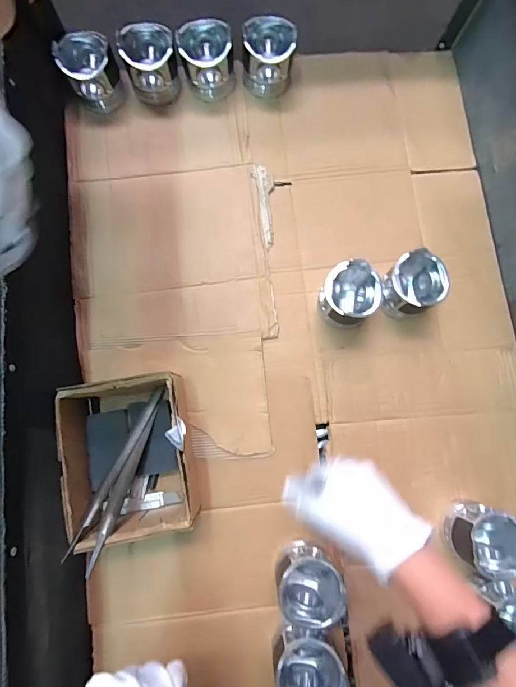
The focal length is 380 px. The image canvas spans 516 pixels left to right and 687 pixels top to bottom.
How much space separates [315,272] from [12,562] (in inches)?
21.22

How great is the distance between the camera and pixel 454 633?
0.919ft

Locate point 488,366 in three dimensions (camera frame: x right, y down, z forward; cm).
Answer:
(36.7, 3.6, 60.4)

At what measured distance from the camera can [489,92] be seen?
62.3cm

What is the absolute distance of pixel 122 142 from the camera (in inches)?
25.74

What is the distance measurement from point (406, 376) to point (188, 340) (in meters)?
0.348

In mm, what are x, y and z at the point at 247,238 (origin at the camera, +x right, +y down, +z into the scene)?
(-18, -173, 627)

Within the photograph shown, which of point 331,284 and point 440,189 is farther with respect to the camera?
point 440,189

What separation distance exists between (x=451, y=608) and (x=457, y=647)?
0.076 ft

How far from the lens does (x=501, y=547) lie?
0.519 meters

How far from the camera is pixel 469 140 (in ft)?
2.202

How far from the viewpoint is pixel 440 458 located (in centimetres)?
58.0

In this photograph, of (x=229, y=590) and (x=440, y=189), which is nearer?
(x=229, y=590)

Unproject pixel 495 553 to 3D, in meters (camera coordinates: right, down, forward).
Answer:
(0.323, 0.287, 0.517)

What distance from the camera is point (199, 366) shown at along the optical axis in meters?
0.593

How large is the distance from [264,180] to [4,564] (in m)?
0.617

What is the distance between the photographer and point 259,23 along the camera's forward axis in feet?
2.001

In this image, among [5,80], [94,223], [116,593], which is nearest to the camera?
[5,80]

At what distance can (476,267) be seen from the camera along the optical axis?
63.6 centimetres

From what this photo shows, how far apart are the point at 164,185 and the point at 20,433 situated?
44.5 centimetres

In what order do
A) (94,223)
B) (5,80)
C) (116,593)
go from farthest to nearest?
1. (94,223)
2. (116,593)
3. (5,80)

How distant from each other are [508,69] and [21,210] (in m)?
0.704

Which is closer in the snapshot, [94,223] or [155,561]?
[155,561]
